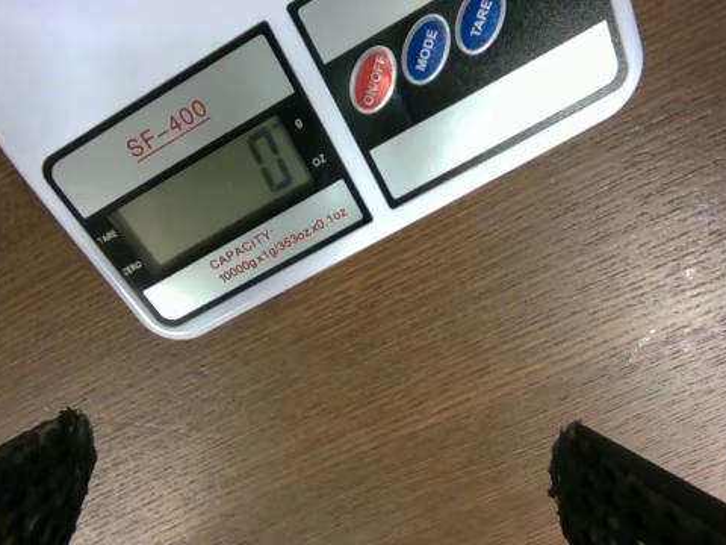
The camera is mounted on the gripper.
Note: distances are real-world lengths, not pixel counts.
The distance separating pixel [374, 459] and pixel [34, 302] is roughly 12.7 cm.
The depth at pixel [34, 302] is 15.2 cm.
The estimated depth of pixel [198, 193] from the camera is 12.7 cm.
The 3D distance between pixel [655, 359] and pixel [318, 179] comes to 12.9 cm.
Measured from the camera, pixel [401, 356] is 16.4 cm away.
